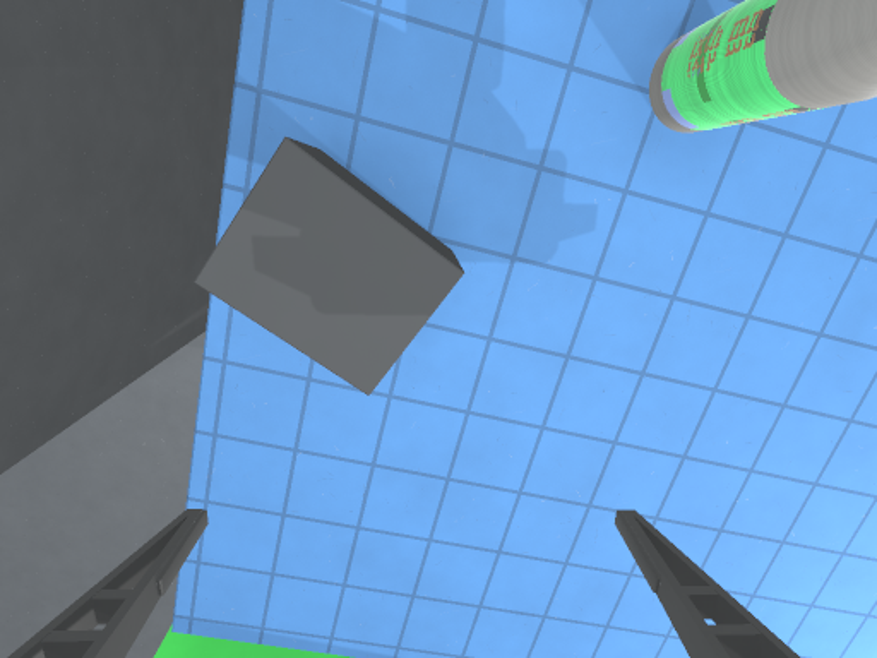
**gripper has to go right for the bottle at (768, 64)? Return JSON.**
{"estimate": true}

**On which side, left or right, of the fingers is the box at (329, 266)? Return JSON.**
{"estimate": "left"}

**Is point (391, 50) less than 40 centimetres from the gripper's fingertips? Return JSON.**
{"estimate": true}

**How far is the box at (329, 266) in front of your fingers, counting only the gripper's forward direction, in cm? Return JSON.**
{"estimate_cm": 12.7}

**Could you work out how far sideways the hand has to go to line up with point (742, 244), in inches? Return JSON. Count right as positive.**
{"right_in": 8.4}

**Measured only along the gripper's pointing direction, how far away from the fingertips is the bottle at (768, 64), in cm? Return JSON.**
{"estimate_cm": 11.3}

